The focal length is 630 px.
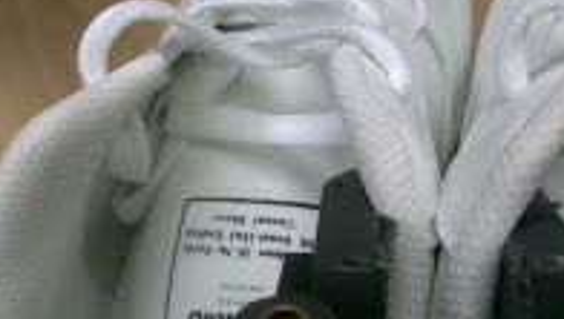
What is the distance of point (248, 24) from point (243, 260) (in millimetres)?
66

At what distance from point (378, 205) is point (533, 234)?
0.080ft

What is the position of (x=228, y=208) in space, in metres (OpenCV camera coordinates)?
(-0.011, 0.011, 0.141)

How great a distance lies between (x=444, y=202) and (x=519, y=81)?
0.145 feet

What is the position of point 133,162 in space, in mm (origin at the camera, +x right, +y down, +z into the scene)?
(-31, 1, 139)

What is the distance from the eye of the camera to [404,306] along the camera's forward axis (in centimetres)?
9.1

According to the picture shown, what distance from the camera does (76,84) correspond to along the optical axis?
0.306 metres

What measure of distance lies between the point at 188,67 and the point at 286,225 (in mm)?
50

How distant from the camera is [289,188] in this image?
13.9cm

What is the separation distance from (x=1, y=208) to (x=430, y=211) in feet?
0.207

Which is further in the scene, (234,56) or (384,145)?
(234,56)

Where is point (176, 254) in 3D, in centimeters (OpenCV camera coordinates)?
(-2.2, 2.0, 13.8)

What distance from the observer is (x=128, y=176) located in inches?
5.53

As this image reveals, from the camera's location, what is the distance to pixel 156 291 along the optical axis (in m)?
0.135

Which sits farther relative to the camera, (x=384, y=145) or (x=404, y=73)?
(x=404, y=73)

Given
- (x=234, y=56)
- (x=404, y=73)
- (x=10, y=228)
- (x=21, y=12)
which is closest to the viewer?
(x=10, y=228)

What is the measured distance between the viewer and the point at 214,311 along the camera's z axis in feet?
0.423

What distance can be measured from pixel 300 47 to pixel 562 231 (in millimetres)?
88

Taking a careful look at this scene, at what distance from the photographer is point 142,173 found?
144 mm

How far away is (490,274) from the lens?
0.085m

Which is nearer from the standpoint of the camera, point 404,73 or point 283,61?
point 404,73

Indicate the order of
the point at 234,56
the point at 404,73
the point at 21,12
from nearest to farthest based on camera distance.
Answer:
the point at 404,73 < the point at 234,56 < the point at 21,12

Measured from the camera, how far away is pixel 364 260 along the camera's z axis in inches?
3.13
